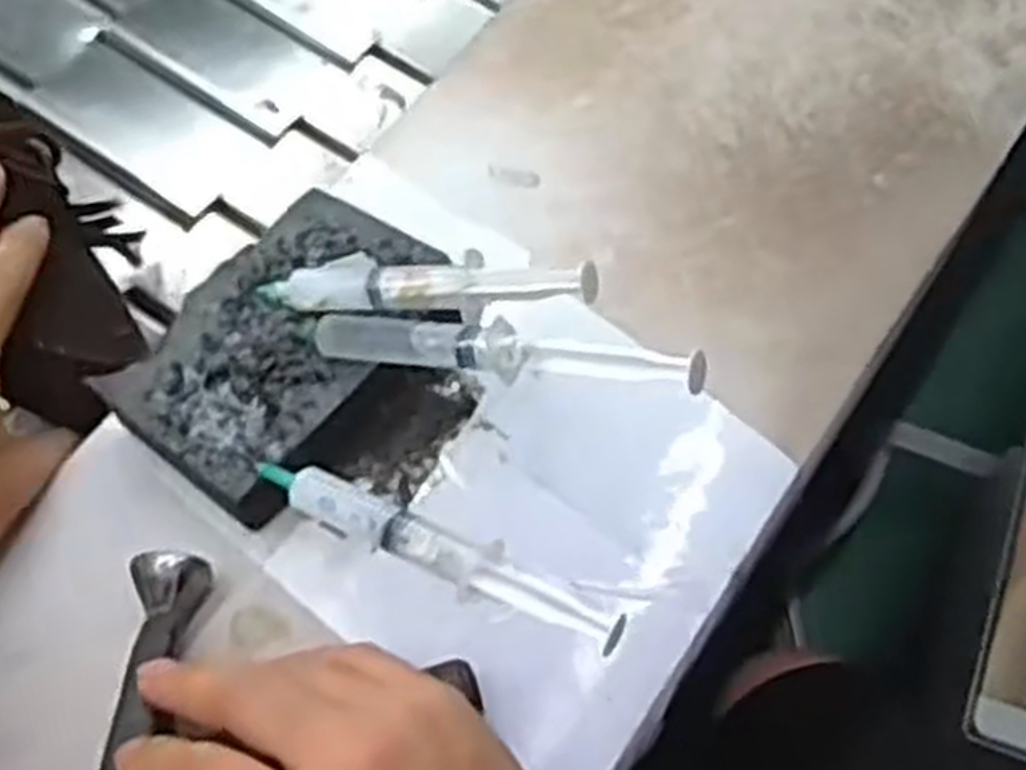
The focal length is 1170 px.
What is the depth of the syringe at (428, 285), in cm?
45.1
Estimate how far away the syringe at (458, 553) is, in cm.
42.0
